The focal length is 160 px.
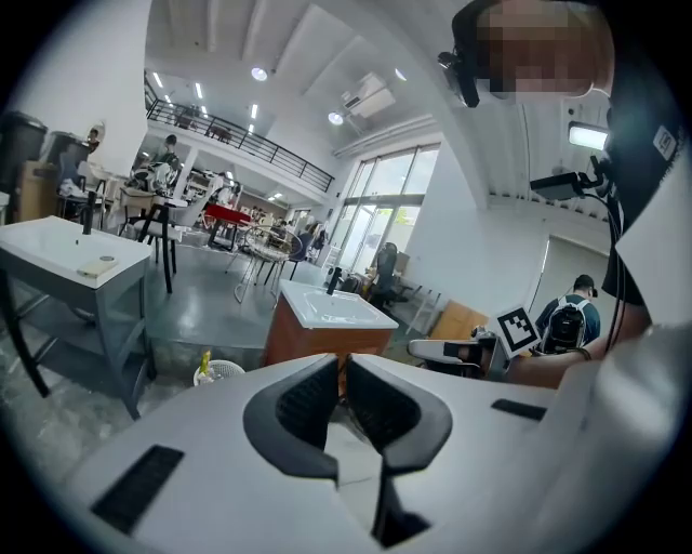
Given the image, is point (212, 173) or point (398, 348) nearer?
point (398, 348)

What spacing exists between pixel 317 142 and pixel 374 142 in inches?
96.07

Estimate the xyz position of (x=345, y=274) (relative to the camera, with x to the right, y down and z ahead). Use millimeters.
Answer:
(-12, 1, 3425)

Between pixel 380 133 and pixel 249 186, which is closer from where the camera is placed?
pixel 380 133

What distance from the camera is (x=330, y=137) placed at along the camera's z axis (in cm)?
570.8

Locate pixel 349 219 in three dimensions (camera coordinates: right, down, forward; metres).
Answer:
(0.138, -2.023, 5.796)

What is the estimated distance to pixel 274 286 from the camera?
85.48 inches

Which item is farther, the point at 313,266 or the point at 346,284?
the point at 313,266

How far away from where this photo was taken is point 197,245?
2319mm

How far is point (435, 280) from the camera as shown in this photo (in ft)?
9.281

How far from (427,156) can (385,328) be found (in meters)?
5.155

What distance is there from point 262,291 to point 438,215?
11.327 ft

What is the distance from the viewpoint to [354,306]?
1.003 m

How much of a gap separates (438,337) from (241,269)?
336.3 cm

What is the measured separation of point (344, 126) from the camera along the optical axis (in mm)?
4891

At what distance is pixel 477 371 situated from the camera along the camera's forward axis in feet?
0.561

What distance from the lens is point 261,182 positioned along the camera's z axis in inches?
214.33
